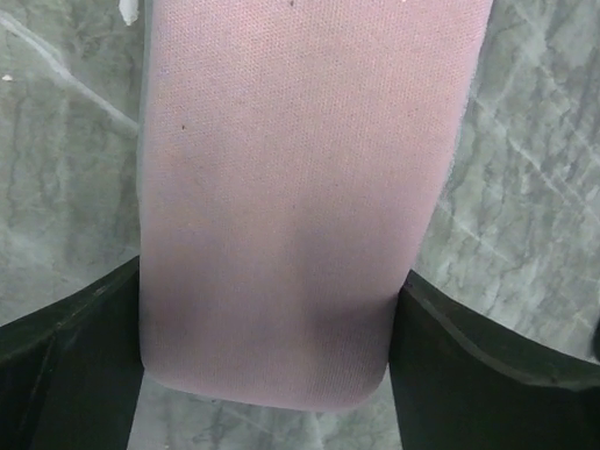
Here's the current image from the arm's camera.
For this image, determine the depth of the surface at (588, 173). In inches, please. 7.9 inches
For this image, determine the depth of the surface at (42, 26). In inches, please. 5.1 inches
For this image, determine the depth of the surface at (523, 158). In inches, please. 7.4 inches
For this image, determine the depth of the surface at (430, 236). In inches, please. 7.6 inches
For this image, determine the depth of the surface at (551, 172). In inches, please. 7.7 inches
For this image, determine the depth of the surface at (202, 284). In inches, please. 4.6 inches
